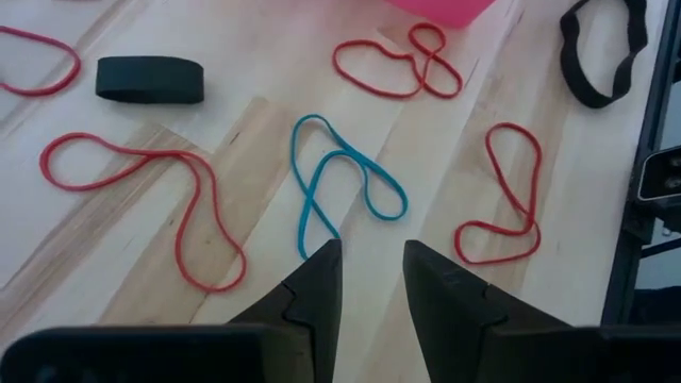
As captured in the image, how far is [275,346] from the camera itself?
3.7 cm

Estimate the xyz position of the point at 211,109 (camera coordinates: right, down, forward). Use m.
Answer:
(-0.081, -0.052, 0.210)

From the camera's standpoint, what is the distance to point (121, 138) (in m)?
0.19

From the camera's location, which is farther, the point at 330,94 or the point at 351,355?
the point at 330,94

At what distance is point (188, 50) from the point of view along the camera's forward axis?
0.22 metres

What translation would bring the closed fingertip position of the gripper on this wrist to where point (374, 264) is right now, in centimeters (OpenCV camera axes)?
(0.8, 2.3, 9.8)

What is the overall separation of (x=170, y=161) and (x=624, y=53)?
0.38m

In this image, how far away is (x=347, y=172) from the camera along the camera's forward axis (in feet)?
0.72

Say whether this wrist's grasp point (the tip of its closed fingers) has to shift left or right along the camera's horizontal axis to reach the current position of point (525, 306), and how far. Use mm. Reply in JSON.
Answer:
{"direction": "right", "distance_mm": 24}

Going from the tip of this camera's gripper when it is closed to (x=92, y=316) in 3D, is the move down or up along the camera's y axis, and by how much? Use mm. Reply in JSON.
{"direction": "down", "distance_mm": 42}

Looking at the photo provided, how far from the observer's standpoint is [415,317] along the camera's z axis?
0.307 ft

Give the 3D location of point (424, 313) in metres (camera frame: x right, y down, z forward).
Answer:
(0.020, 0.030, 0.086)

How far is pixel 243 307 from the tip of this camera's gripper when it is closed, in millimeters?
109

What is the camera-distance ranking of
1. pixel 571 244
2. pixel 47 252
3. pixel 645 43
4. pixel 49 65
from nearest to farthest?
1. pixel 47 252
2. pixel 49 65
3. pixel 571 244
4. pixel 645 43

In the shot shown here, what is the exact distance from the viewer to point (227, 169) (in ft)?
0.67

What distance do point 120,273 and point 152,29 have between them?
0.15 metres

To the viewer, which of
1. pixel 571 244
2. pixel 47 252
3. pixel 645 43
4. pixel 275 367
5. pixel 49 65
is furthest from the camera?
pixel 645 43

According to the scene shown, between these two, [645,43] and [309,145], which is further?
[645,43]

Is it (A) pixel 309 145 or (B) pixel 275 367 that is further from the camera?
(A) pixel 309 145

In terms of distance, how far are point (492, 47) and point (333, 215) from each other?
0.627 feet

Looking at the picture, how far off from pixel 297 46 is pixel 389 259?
15.4 cm

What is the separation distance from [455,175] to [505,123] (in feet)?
0.20

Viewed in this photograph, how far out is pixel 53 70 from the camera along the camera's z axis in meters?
0.20

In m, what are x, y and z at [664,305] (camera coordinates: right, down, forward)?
(0.230, 0.080, 0.245)

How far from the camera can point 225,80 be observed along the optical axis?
0.22 meters

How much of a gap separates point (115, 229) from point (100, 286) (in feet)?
0.10

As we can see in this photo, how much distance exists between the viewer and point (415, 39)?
255 mm
